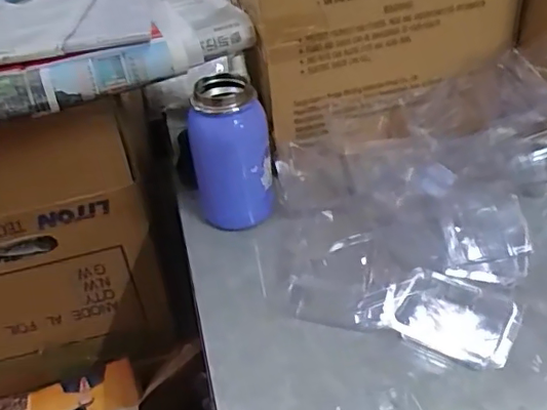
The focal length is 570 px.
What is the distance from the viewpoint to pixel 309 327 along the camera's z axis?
47.7 centimetres

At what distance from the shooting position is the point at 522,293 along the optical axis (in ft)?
1.545

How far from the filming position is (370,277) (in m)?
0.497

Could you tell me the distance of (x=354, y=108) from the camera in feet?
2.039

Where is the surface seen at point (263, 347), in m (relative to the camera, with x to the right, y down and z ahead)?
(-0.008, 0.116, 0.467)

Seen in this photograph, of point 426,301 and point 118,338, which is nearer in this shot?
point 426,301

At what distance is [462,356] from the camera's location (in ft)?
1.450

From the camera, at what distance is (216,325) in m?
0.494

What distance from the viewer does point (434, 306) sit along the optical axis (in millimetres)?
466

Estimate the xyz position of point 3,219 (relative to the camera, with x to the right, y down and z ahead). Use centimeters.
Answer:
(-31.0, 1.7, 65.9)

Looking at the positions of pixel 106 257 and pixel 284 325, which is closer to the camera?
pixel 284 325

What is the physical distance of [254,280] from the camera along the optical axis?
0.523 metres

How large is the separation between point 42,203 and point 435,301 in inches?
17.63

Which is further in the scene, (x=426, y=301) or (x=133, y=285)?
(x=133, y=285)

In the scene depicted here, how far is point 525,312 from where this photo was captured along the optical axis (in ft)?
1.498

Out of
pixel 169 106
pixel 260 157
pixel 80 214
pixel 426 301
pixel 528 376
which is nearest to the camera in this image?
pixel 528 376

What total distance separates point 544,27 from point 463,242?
0.252 metres

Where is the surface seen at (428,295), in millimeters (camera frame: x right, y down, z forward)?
(127, 75, 473)

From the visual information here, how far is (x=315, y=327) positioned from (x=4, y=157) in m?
0.389

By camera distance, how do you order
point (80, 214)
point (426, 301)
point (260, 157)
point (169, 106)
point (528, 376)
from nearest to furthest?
point (528, 376) < point (426, 301) < point (260, 157) < point (80, 214) < point (169, 106)

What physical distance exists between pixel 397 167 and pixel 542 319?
19.1cm

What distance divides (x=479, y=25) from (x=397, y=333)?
343 mm

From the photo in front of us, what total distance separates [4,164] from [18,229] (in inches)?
3.44
